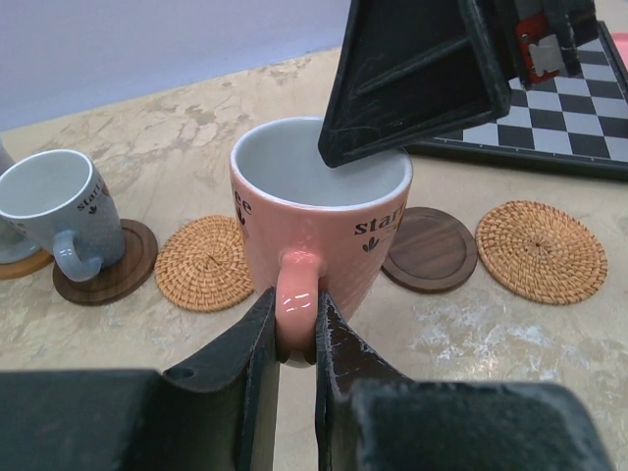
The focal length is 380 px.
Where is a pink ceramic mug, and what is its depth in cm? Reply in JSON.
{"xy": [319, 225], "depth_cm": 12.1}
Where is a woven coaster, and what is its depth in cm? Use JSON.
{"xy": [535, 249], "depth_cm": 32.9}
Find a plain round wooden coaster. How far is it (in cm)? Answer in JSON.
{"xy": [433, 254], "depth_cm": 32.9}
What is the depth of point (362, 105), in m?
0.145
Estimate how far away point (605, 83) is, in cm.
44.5
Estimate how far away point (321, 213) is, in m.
0.118
